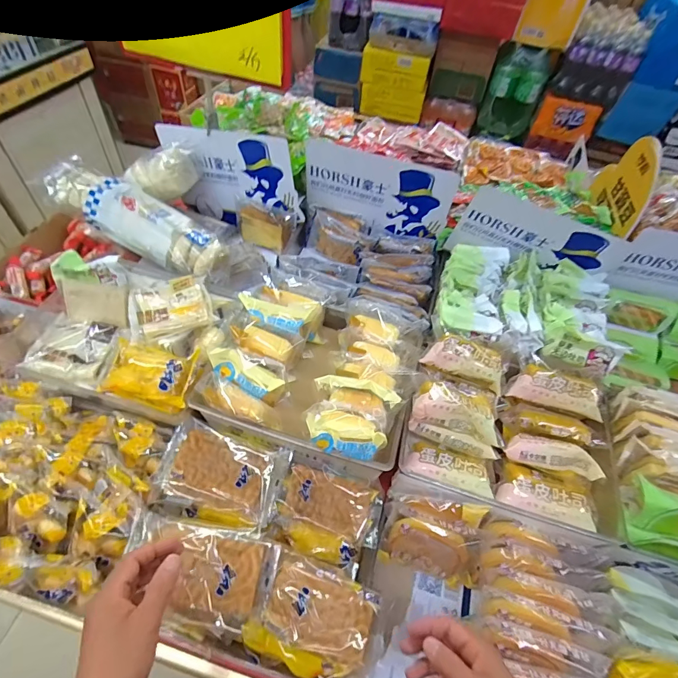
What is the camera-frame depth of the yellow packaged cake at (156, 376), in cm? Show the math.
Edge pixels: (110, 358), (192, 385)
Actual size across the line of sight ≈ 12.7 cm
Size in the image = √((192 - 110)² + (385 - 358)²) = 86 px
Focal length ≈ 390 px
Distance from the camera = focal length · actual size / size in the image = 390 · 12.7 / 86 = 57.6 cm
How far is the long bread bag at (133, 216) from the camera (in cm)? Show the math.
Edge pixels: (50, 169), (213, 268)
Actual size across the line of sight ≈ 35.1 cm
Size in the image = √((213 - 50)² + (268 - 169)²) = 191 px
Distance from the camera = focal length · actual size / size in the image = 390 · 35.1 / 191 = 71.7 cm
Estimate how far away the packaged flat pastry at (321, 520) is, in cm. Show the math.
Edge pixels: (278, 498), (372, 531)
Actual size across the line of sight ≈ 14.4 cm
Size in the image = √((372 - 278)² + (531 - 498)²) = 100 px
Distance from the camera = focal length · actual size / size in the image = 390 · 14.4 / 100 = 56.2 cm
